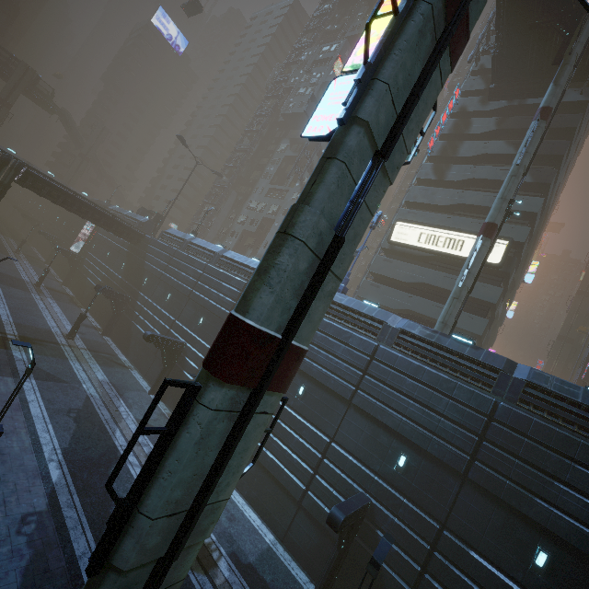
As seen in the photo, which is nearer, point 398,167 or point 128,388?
point 398,167

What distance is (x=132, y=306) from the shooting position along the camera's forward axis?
3191 centimetres

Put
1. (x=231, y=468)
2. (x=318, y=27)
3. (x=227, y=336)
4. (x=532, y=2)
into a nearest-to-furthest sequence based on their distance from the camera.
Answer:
(x=227, y=336), (x=231, y=468), (x=532, y=2), (x=318, y=27)

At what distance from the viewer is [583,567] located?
10453 millimetres

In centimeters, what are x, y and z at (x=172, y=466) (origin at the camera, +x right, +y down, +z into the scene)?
(-208, 293, 502)

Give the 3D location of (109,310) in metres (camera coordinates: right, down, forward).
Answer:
(-21.66, 1.89, 34.56)

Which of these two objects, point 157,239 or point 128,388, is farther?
point 157,239

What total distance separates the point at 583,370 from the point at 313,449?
40.2m

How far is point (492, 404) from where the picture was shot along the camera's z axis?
43.4 ft

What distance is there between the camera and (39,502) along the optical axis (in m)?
11.3

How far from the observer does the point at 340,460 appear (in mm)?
15641

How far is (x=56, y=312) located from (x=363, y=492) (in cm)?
3433

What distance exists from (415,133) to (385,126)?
5.06 feet

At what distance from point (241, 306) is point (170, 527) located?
420 cm

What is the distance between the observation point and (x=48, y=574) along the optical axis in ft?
30.6

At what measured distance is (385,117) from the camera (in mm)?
6070

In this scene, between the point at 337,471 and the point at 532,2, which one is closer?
the point at 337,471

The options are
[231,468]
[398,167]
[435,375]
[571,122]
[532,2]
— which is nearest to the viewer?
[231,468]

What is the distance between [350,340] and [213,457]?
13.2 metres

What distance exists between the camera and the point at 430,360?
51.7 ft

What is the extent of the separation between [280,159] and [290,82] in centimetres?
1511

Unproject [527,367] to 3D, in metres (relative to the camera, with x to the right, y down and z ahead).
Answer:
(11.01, 3.45, 13.90)

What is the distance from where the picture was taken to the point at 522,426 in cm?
1245
